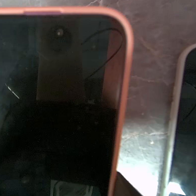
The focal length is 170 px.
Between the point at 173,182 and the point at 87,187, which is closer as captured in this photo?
the point at 87,187

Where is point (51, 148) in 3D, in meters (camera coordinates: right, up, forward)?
(-0.024, -0.025, 0.088)

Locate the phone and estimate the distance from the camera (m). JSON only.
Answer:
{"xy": [44, 108], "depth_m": 0.082}

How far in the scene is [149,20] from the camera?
0.545 ft

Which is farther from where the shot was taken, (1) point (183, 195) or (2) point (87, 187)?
(1) point (183, 195)

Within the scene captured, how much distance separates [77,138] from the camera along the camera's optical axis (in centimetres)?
8.9

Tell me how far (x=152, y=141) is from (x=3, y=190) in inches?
5.12

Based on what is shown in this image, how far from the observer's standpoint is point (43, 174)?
9.0 cm

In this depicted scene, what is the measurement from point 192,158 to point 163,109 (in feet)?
0.12

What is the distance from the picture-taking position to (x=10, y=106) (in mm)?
78

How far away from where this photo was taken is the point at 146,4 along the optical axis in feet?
0.54

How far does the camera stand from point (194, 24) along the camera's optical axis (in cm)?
16.4

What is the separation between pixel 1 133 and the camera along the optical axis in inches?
3.15

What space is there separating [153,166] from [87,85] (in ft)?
0.40

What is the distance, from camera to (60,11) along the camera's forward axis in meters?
0.07

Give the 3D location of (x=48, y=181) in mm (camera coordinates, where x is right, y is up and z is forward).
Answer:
(-27, -43, 92)
